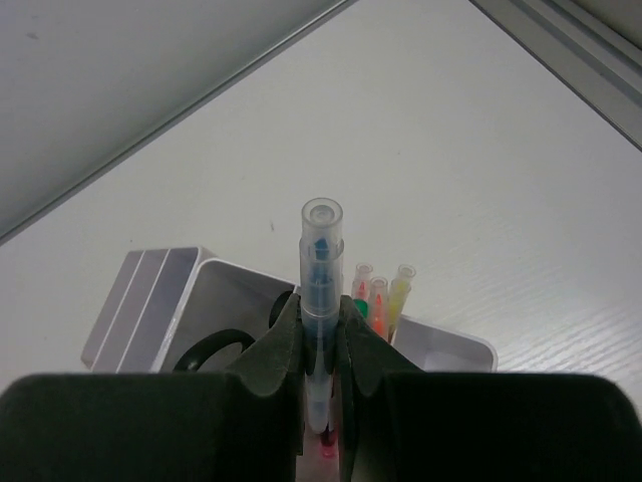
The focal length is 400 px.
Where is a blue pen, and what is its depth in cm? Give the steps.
Pixel: (317, 326)
Edges: (301, 315), (338, 315)
Apparent size = 338 - 301 = 37 px
Physical size ≈ 1.1 cm
Depth = focal length · physical size / apparent size = 400 · 1.1 / 37 = 11.9 cm
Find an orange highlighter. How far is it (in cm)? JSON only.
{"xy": [377, 301], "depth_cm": 17.6}
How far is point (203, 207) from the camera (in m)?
0.41
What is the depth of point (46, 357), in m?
0.42
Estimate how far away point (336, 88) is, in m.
0.41
